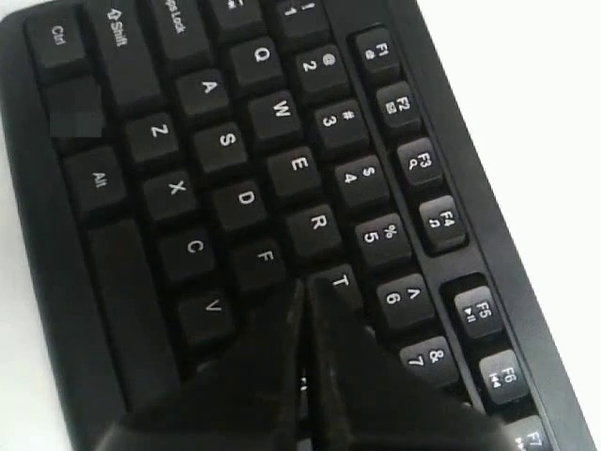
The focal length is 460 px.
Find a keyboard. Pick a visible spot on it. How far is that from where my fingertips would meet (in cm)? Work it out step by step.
Where the fingertips would meet: at (305, 337), depth: about 12.0 cm
Keyboard: at (211, 152), depth: about 14.0 cm
Forward = object depth - fingertip depth = 14.0 - 12.0 = 2.0 cm
Right of the fingertips: about -2.8 cm
Down from the fingertips: about -5.0 cm
Distance = sqrt(forward^2 + right^2 + down^2) = sqrt(2.0^2 + (-2.8)^2 + (-5.0)^2) = 6.1 cm
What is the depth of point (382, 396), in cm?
6.4
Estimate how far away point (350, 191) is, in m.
0.139
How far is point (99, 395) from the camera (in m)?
0.133
